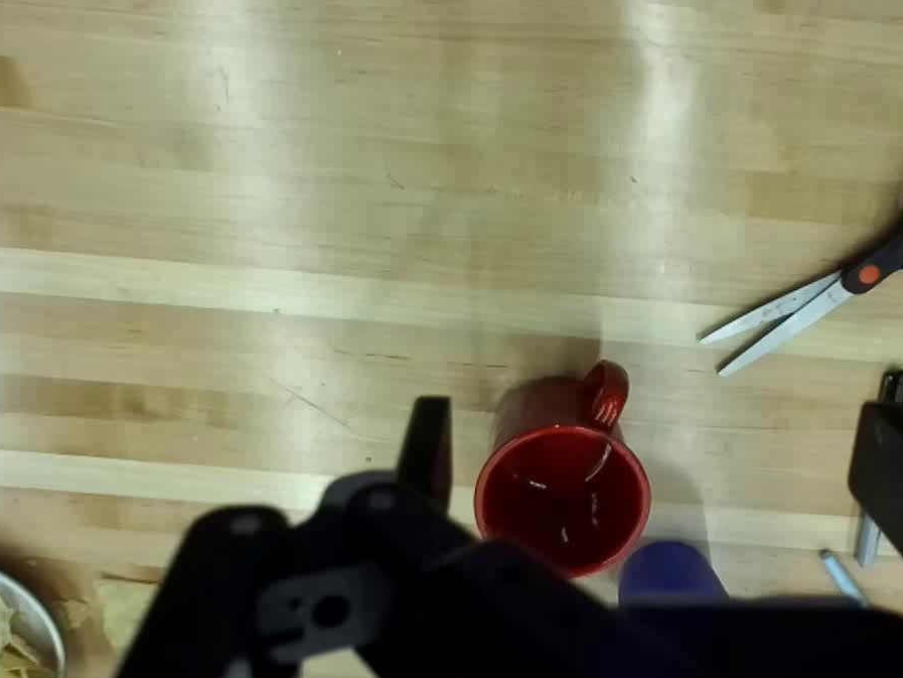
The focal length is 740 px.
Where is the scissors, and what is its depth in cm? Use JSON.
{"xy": [867, 271], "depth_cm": 41.0}
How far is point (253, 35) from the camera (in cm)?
38.7
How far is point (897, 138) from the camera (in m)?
0.401
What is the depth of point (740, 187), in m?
0.410
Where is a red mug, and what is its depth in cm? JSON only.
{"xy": [562, 497], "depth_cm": 44.7}
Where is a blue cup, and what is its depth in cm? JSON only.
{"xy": [671, 571], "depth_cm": 44.8}
